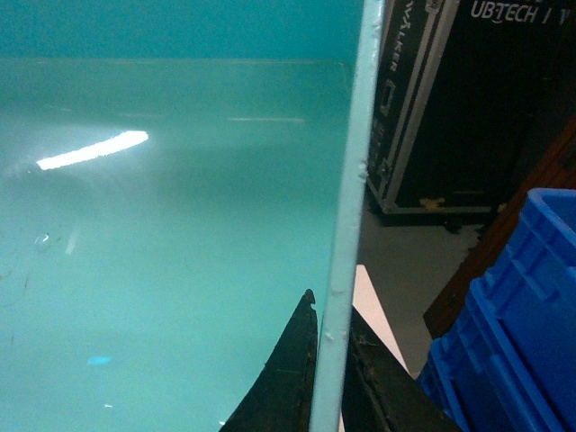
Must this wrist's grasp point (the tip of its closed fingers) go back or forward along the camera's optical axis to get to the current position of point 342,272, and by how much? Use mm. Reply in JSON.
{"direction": "back", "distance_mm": 23}

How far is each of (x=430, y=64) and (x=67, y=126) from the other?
4.757 ft

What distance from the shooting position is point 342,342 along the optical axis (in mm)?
72

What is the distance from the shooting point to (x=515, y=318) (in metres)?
0.441

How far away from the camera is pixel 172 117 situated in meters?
0.177

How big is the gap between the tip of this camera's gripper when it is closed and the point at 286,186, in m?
0.075

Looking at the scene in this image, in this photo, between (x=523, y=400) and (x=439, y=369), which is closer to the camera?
(x=523, y=400)

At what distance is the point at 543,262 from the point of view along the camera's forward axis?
0.405 meters

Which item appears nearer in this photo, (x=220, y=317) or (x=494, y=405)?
(x=220, y=317)

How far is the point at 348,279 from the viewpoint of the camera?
0.078 m

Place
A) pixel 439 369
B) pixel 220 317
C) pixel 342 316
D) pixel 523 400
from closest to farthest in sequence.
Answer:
pixel 342 316, pixel 220 317, pixel 523 400, pixel 439 369

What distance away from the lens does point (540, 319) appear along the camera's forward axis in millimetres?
406

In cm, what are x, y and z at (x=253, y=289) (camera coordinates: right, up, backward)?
(-1.8, -2.8, -15.4)

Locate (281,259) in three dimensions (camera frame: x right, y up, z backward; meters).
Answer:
(-0.006, -0.016, -0.156)

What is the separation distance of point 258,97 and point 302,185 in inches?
1.93

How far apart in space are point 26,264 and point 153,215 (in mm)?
68

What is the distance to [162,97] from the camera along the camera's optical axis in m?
0.180

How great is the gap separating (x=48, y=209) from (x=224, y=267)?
10.0 cm

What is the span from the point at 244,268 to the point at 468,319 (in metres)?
0.471

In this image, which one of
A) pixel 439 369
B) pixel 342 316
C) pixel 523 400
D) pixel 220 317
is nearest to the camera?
pixel 342 316

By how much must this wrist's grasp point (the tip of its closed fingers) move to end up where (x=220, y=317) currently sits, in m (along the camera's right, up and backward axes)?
(-0.040, -0.017, -0.051)

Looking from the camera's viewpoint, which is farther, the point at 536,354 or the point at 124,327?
the point at 536,354

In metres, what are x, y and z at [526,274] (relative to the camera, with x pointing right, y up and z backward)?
(0.276, -0.061, -0.425)

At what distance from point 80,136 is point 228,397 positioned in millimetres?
148

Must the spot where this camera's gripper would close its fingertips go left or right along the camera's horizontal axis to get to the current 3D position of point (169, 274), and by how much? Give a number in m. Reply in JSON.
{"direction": "left", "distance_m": 0.065}

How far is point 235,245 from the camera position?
0.527 feet

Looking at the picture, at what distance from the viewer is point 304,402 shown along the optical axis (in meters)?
0.064
